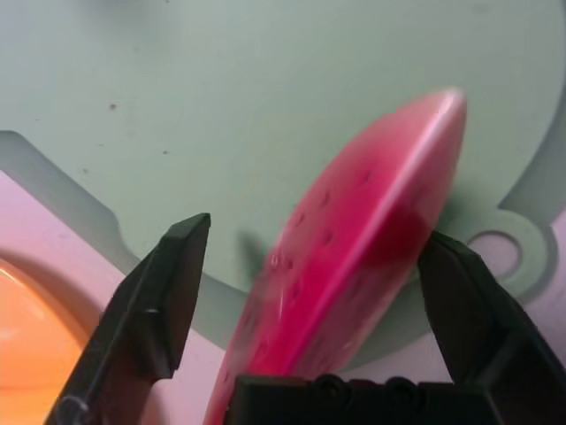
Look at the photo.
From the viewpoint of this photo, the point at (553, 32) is 12.2 cm away.
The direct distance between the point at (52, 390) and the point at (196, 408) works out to 8.3 cm.
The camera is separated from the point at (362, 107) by 14.0 cm.
